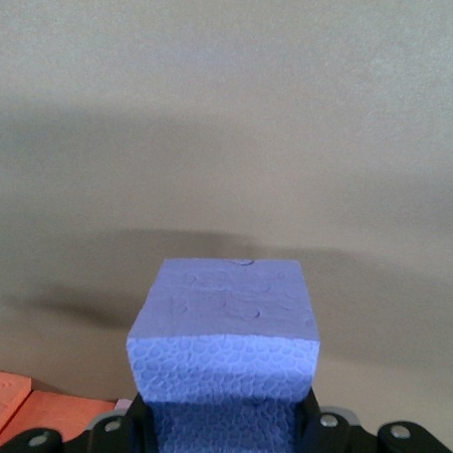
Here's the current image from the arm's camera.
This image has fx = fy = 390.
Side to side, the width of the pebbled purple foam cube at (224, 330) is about 2 in.
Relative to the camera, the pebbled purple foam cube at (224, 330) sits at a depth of 5 in.
